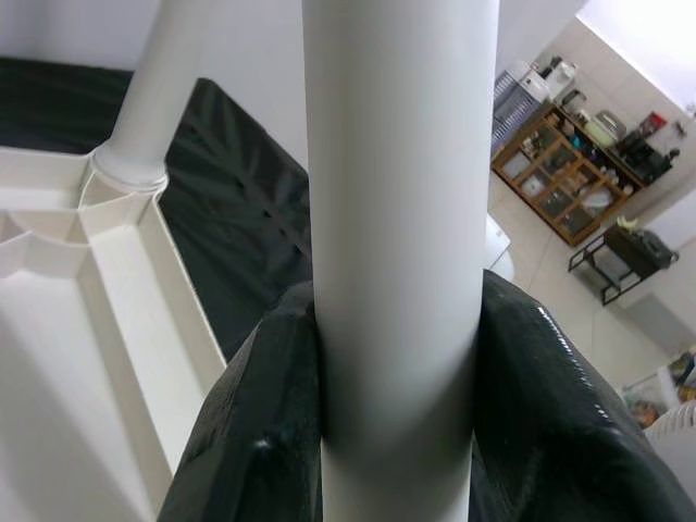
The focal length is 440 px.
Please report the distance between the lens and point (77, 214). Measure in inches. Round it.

12 inches

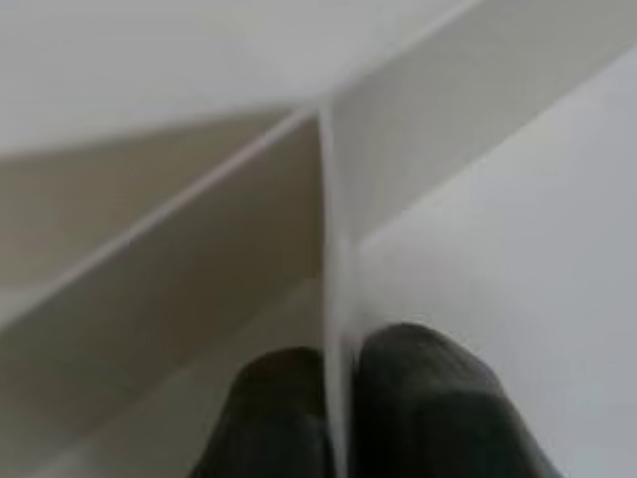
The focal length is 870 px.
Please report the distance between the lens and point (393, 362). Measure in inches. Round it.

3 inches

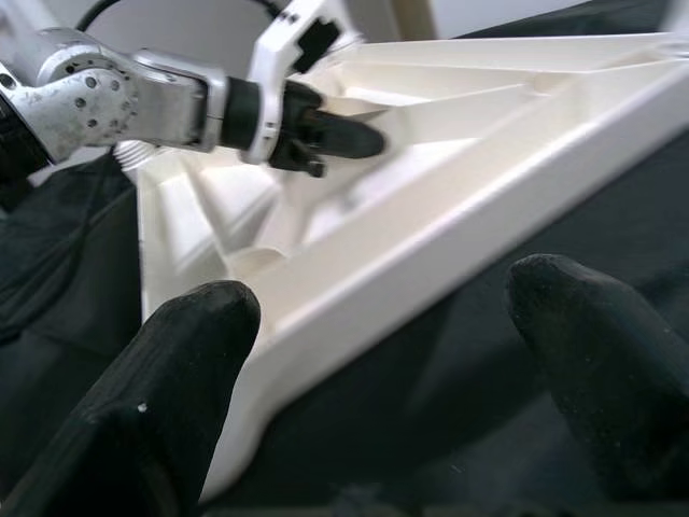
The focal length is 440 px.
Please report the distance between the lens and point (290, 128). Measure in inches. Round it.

12 inches

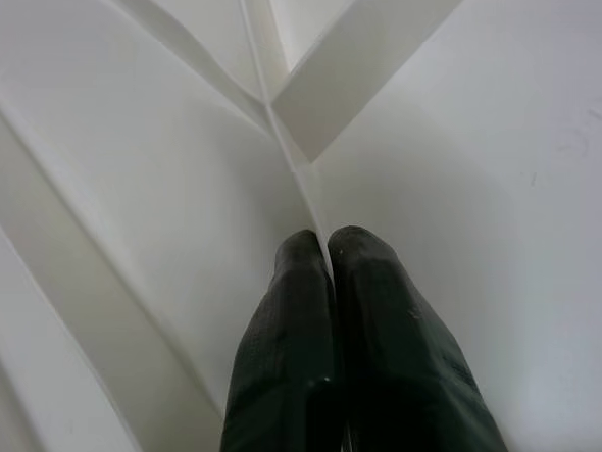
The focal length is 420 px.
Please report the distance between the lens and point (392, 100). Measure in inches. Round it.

5 inches

